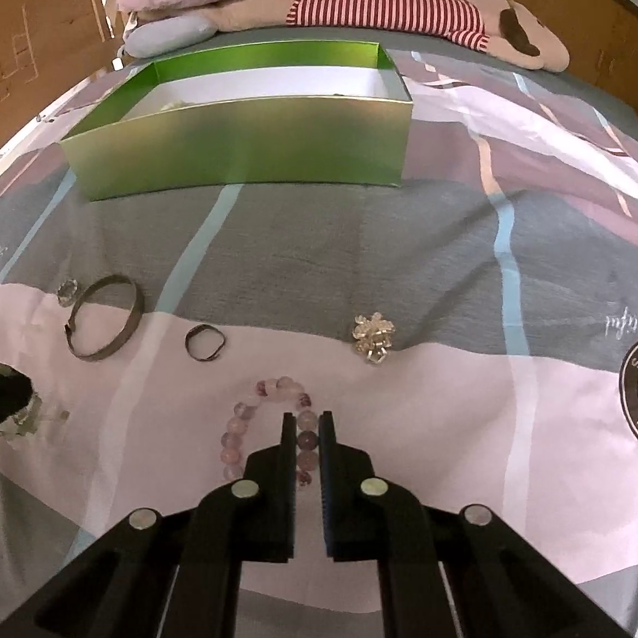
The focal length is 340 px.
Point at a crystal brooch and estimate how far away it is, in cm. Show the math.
Pixel: (373, 334)
Opposite edges: (366, 360), (378, 312)
Apparent size = sqrt((378 - 366)^2 + (360 - 312)^2) = 49 px
True size ≈ 2.5 cm
Depth = focal length * true size / apparent size = 340 * 2.5 / 49 = 17.3 cm
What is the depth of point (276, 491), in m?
0.075
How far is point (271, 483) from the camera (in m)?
0.079
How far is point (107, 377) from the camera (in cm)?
16.4
